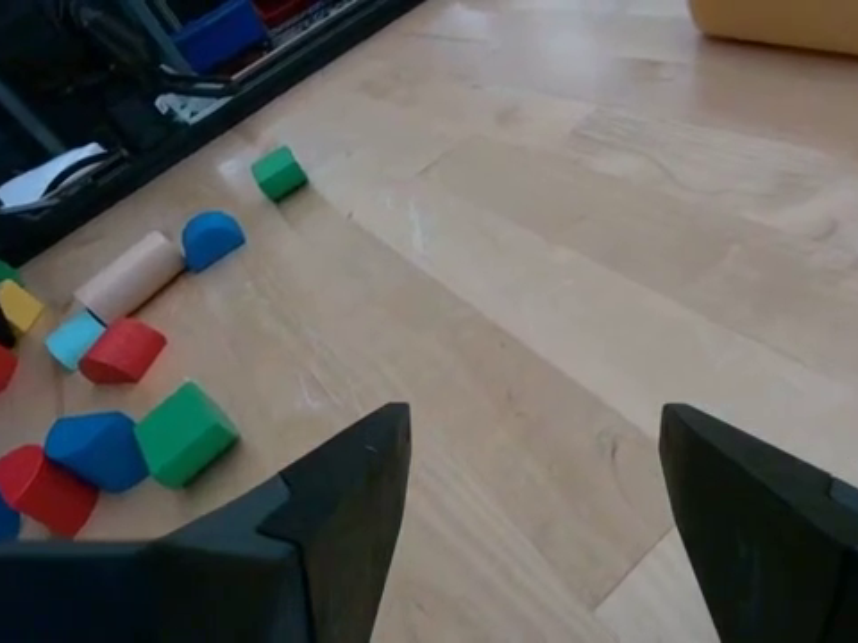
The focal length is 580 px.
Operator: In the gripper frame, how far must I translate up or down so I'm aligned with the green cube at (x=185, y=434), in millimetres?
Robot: 64 down
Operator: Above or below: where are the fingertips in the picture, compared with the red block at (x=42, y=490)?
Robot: above
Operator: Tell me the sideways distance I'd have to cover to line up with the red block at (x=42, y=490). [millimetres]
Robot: 184 to the left
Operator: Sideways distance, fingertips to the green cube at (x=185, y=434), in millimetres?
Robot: 125 to the left
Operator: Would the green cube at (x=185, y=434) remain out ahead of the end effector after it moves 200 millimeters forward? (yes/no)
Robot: no
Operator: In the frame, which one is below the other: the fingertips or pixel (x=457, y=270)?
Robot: the fingertips
